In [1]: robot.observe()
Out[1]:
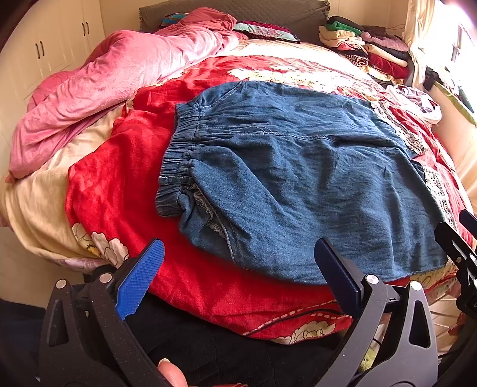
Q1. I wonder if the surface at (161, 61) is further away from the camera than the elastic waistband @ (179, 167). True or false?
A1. True

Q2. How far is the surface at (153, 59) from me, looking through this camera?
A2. Approx. 0.373 m

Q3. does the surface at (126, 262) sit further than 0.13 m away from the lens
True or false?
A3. False

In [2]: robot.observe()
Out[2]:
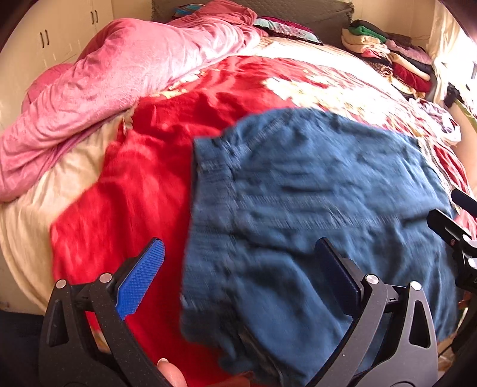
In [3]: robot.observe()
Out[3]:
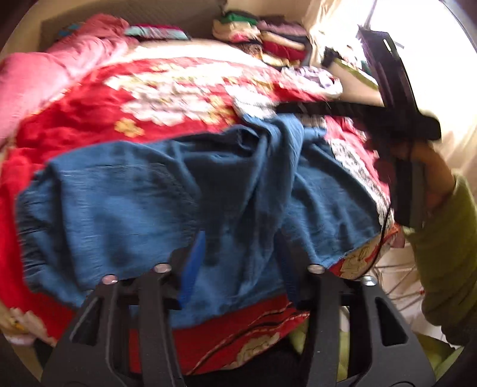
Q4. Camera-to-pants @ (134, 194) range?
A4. Approx. 0.146 m

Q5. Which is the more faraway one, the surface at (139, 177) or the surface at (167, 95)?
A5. The surface at (167, 95)

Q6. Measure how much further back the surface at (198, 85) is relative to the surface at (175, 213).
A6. Approx. 0.189 m

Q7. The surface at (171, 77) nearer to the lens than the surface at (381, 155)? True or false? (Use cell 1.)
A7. False

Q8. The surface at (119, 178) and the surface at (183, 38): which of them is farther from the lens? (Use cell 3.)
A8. The surface at (183, 38)

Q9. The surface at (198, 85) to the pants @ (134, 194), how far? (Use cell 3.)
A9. Approx. 0.306 m

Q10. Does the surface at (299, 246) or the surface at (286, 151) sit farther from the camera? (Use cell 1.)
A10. The surface at (286, 151)

